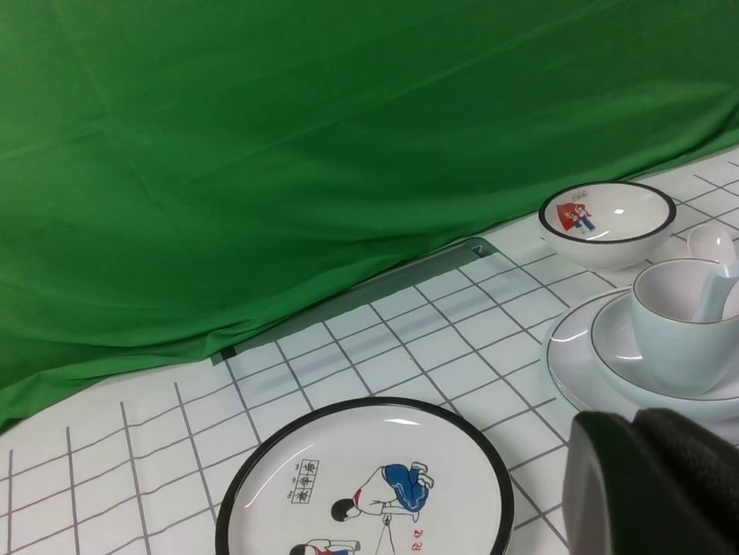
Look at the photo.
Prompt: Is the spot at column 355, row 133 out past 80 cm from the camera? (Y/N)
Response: N

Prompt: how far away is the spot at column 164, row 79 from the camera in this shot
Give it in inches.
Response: 21.0 in

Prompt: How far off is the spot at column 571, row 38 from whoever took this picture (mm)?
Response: 671 mm

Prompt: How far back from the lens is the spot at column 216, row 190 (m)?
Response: 0.590 m

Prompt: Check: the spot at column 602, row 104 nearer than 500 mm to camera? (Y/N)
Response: N

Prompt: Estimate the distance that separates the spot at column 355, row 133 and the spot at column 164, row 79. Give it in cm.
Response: 17.1 cm

